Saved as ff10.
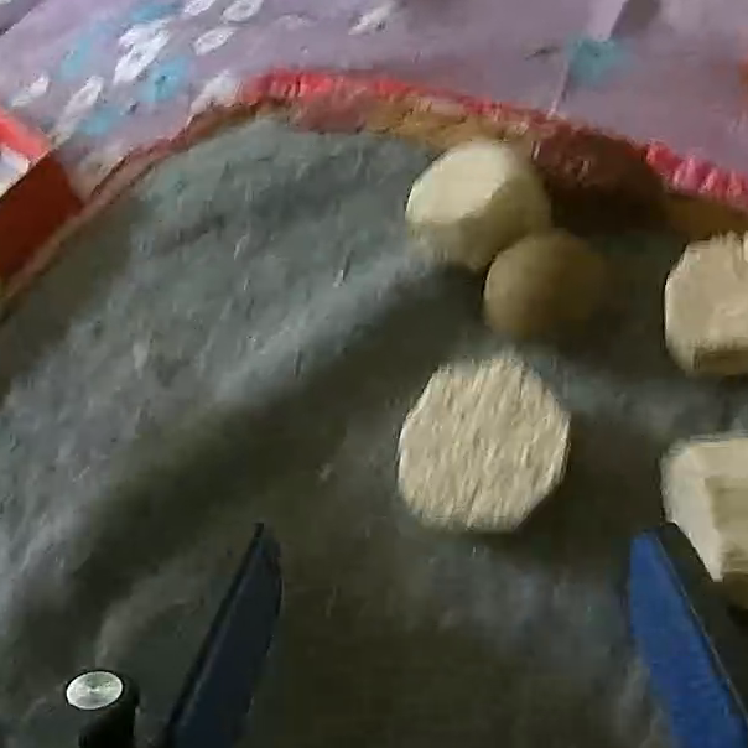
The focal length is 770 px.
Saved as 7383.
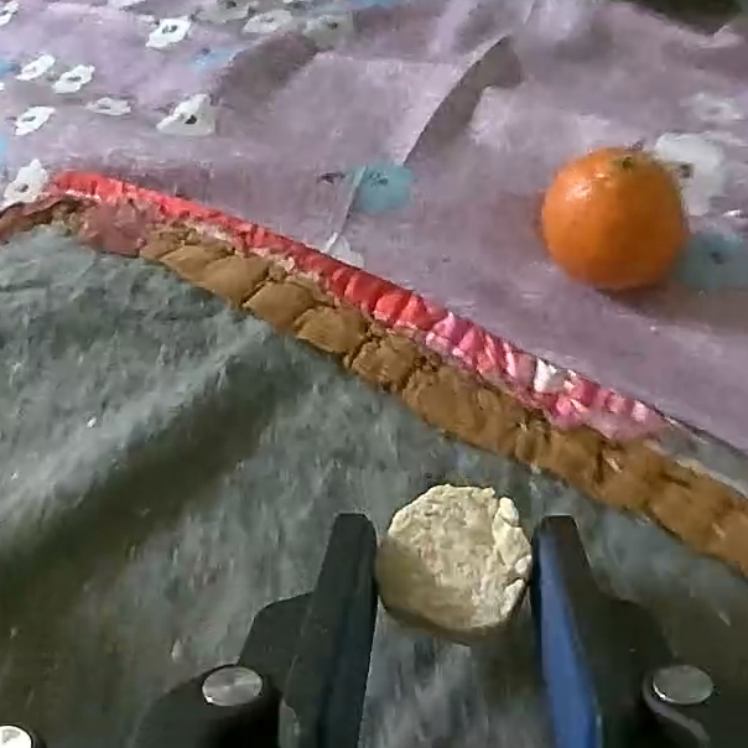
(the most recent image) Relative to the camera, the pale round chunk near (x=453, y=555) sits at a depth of 11 cm.
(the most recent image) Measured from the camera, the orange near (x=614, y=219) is 17 cm away.
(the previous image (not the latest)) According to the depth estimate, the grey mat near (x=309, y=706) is 12 cm from the camera.
